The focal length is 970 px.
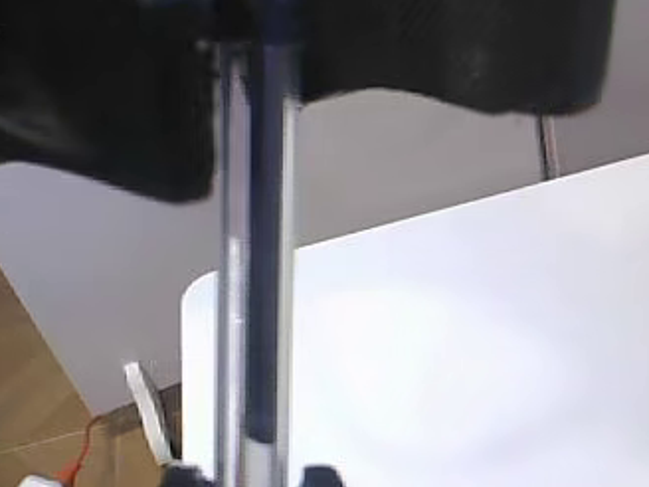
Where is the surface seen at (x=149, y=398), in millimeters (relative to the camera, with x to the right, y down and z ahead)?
(-307, 273, 1677)

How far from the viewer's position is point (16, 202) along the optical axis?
4.655 feet

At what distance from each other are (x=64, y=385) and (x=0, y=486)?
247mm

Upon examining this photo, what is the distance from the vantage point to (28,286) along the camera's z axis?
5.011 feet

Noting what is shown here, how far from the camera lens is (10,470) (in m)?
1.756

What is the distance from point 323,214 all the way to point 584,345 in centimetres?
77.4

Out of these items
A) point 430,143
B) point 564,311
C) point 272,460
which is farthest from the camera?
point 430,143

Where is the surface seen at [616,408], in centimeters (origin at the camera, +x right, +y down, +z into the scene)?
(17.0, 9.7, 58.1)

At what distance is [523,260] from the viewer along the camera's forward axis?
2.302ft

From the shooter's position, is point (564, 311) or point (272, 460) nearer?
point (272, 460)

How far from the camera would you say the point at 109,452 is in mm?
1723

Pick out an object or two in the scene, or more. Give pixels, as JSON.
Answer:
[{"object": "pen", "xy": [256, 349]}]

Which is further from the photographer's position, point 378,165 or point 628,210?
point 378,165

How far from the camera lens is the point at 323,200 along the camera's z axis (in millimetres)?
1358

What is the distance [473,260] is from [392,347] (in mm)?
98

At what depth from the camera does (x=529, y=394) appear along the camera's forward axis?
0.605 meters

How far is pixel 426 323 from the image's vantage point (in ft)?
2.218

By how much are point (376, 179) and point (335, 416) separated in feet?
2.429
